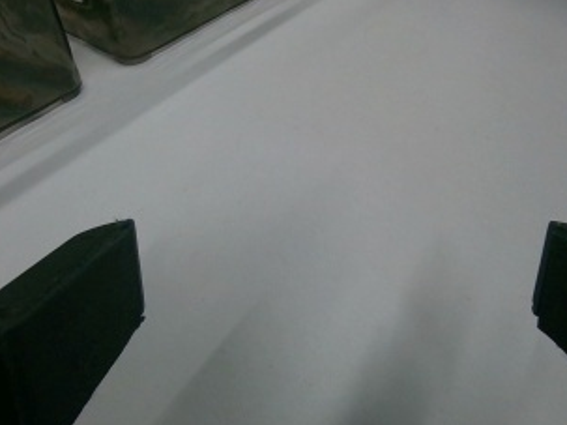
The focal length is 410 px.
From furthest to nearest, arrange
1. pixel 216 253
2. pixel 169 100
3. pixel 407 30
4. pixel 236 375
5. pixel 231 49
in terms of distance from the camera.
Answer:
pixel 407 30 > pixel 231 49 > pixel 169 100 > pixel 216 253 > pixel 236 375

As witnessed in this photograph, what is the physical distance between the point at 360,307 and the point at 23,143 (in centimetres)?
15.0

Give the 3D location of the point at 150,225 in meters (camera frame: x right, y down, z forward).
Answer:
(-0.048, 0.005, 0.149)

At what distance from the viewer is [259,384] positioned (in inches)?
4.65

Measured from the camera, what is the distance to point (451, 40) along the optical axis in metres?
0.25

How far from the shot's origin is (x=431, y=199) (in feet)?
0.54

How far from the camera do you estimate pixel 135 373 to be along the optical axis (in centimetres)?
11.8

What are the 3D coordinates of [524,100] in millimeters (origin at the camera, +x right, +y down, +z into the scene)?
(132, -61, 214)

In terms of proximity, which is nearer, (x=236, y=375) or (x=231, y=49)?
(x=236, y=375)

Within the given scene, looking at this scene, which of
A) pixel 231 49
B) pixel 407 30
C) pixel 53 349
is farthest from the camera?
pixel 407 30

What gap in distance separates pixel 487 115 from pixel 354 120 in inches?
2.83

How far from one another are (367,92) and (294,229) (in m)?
0.10

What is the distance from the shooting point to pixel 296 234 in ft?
0.49

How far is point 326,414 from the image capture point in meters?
0.11

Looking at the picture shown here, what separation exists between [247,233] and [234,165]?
0.113 feet

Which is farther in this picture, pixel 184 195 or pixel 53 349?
pixel 184 195

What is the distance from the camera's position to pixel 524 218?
163 millimetres

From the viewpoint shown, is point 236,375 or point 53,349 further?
point 236,375

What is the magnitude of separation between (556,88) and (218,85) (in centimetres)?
19.0

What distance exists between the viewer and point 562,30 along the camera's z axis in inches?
10.51

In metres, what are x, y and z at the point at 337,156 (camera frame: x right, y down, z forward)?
(0.024, -0.025, 0.178)

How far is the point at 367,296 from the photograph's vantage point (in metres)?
0.14

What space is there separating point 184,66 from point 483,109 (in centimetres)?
15.7
